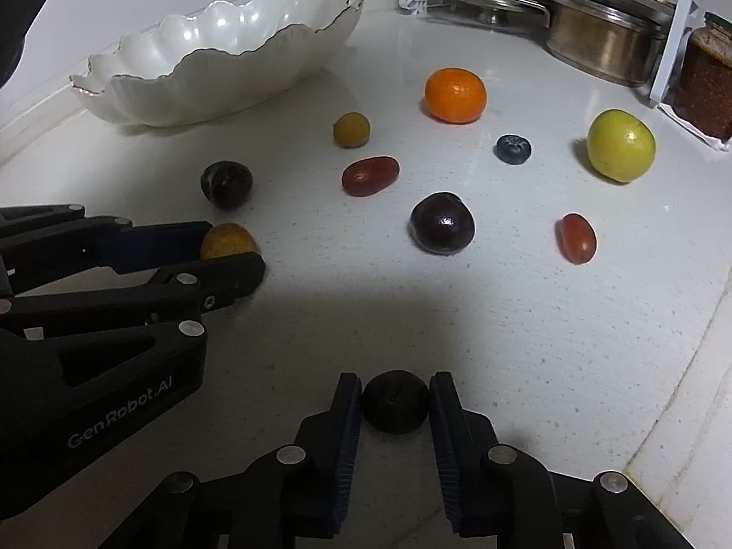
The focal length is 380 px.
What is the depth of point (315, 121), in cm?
24.6
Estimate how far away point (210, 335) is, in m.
0.140
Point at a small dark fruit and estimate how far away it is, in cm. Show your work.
Pixel: (395, 401)
Edge pixels: (395, 369), (395, 434)
Apparent size = 434 − 369 = 65 px
True size ≈ 2.1 cm
Depth = focal length × true size ÷ apparent size = 380 × 2.1 ÷ 65 = 12.3 cm
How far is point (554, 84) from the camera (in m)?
0.321
